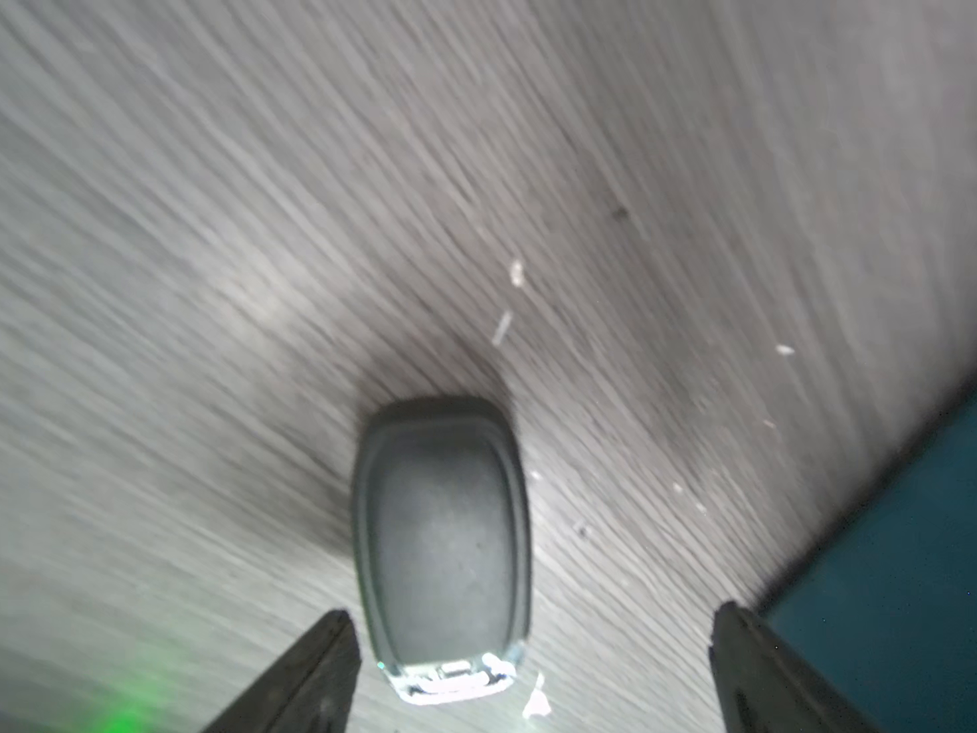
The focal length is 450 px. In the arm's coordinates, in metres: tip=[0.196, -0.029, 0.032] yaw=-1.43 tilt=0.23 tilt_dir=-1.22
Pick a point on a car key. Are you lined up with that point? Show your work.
Car key: at (442, 545)
Where the gripper would land: (525, 629)
Error right in the picture ≈ -0.016 m
Error up in the picture ≈ 0.022 m
Picture right, in the arm's axes = (cos(yaw), sin(yaw)) = (cos(-1.43), sin(-1.43)) = (0.140, -0.990)
Picture up, in the arm's axes = (-sin(yaw), cos(yaw)) = (0.990, 0.140)
Move = error right * picture right + error up * picture up = -0.016 * (0.140, -0.990) + 0.022 * (0.990, 0.140) = (0.020, 0.019) m
New position = tip + move = (0.196, -0.029) + (0.020, 0.019) = (0.216, -0.010) m
Distance to move = sqrt(0.020^2 + 0.019^2) = 0.028 m
Lined up (within 0.02 m)? 0.028 >= 0.02, so no
